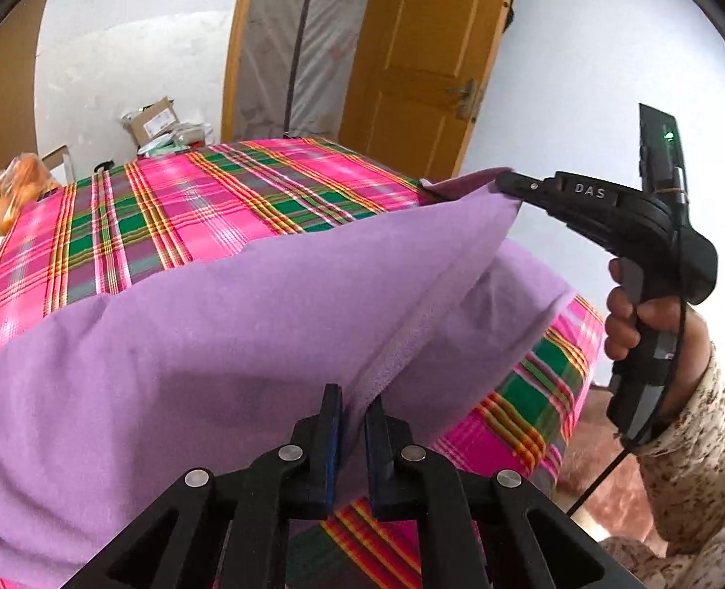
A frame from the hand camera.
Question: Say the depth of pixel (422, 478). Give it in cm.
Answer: 6.3 centimeters.

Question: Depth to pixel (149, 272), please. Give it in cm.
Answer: 24.1 centimeters.

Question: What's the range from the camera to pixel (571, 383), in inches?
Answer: 9.5 inches.

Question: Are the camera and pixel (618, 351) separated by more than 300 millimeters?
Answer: No.

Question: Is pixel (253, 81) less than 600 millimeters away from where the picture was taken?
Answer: No.

